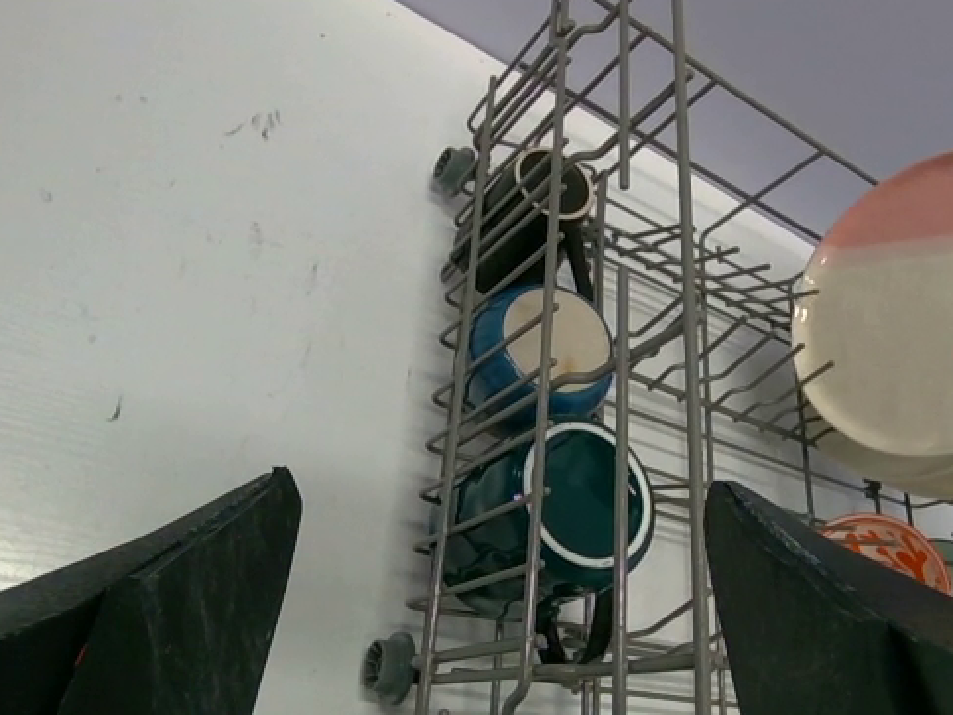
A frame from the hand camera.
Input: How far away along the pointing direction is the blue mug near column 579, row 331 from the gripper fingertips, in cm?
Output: 21.5 cm
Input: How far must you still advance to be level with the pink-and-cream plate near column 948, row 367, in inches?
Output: 9.5 in
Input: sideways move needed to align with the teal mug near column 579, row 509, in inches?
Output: right by 1.1 in
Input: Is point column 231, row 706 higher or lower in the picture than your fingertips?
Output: lower
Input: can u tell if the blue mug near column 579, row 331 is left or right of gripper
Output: right
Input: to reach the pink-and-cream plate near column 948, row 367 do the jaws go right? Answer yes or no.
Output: yes
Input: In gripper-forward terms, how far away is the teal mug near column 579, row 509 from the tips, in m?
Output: 0.106 m
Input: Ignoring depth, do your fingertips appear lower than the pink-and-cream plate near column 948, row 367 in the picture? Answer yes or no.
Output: yes
